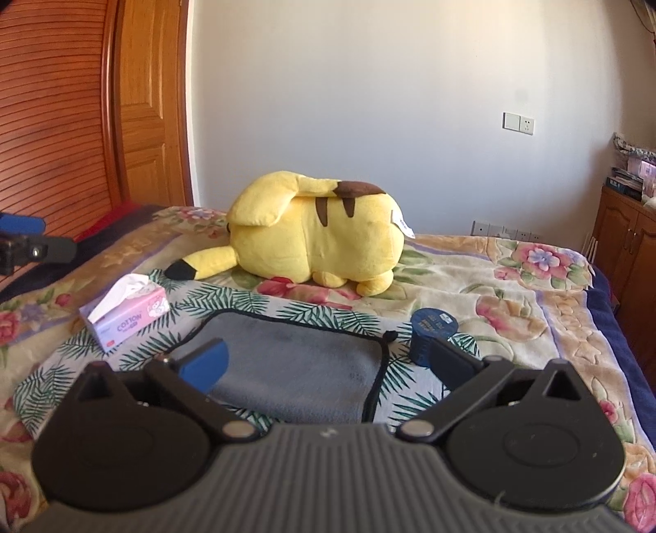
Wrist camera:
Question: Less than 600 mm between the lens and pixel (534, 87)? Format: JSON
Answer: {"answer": false}

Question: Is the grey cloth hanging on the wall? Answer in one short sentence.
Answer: No, the grey cloth is not hanging on the wall.

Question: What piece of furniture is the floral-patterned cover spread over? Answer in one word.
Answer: Bed

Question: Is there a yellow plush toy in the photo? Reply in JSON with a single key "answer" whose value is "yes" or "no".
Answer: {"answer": "yes"}

